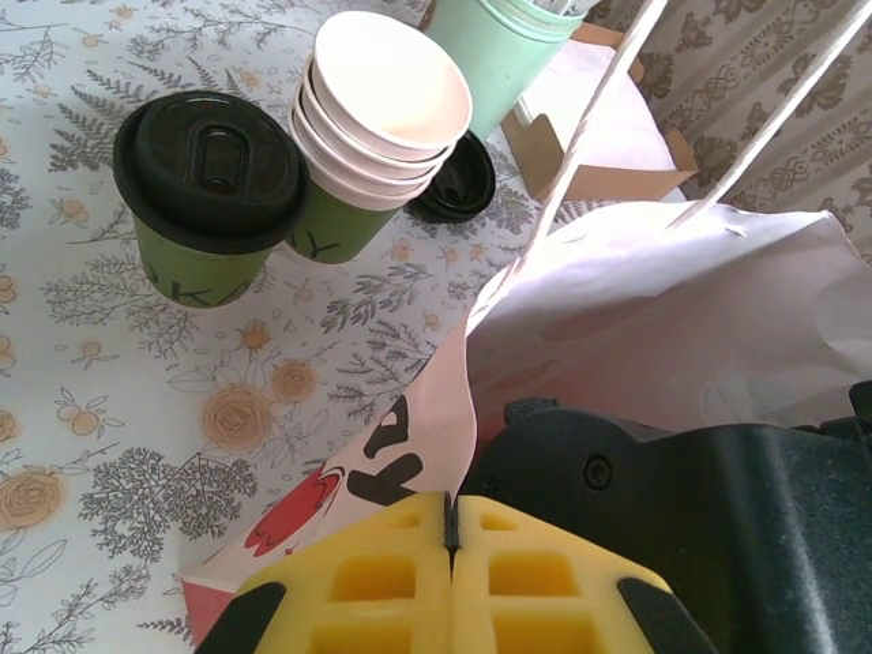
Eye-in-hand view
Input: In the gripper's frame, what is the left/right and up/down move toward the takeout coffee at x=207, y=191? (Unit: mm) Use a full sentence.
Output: The sideways and vertical offset from the gripper's axis to the takeout coffee at x=207, y=191 is 109 millimetres left and 23 millimetres up.
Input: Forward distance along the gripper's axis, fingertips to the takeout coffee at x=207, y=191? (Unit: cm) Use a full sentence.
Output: Projected onto the approach axis, the distance from the fingertips to the takeout coffee at x=207, y=191 comes to 17.4 centimetres.
